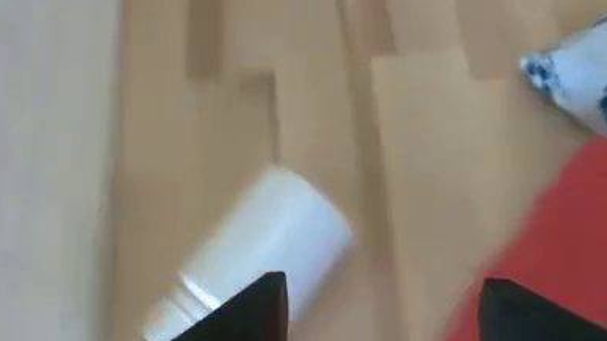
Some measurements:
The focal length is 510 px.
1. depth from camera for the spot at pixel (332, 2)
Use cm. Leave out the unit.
25.5
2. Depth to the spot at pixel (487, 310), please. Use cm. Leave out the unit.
9.5
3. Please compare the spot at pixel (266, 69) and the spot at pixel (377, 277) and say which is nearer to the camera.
spot at pixel (377, 277)
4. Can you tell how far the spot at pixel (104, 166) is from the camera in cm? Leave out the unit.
23.2
